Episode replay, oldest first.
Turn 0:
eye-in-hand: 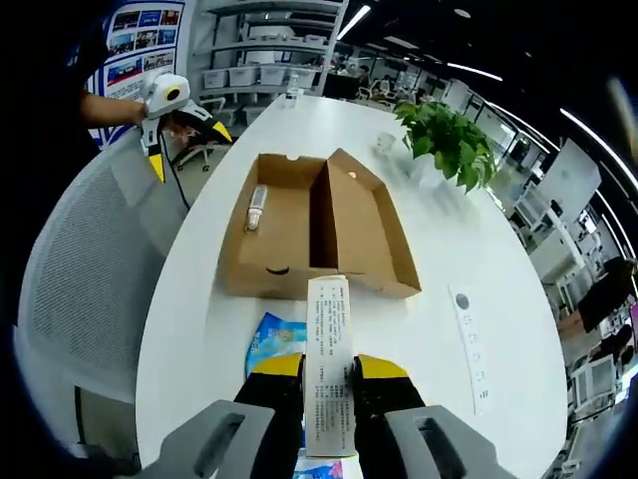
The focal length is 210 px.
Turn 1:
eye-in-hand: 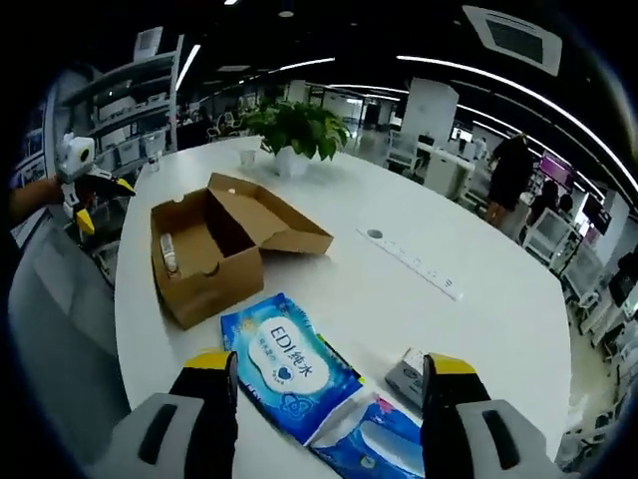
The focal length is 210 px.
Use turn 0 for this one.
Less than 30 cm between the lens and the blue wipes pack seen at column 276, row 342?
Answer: Yes.
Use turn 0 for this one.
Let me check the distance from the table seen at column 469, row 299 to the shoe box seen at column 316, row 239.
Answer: 36.4 cm.
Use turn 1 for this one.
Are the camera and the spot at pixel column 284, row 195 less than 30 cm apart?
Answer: No.
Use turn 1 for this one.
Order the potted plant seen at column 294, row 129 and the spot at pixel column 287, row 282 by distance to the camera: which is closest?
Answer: The spot at pixel column 287, row 282.
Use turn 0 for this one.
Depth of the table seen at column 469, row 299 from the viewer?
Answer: 39.7 cm.
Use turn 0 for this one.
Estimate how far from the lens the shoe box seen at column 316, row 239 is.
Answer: 39.2 cm.
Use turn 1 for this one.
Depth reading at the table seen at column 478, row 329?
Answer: 31.3 cm.
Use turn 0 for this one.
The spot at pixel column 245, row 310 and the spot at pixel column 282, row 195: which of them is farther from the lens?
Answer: The spot at pixel column 282, row 195.
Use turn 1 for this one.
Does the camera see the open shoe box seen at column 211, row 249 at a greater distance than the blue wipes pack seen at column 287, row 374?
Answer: Yes.
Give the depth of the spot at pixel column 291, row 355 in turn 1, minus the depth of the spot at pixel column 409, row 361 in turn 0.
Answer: -6.7 cm.
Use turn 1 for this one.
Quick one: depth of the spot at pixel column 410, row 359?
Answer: 20.6 cm.
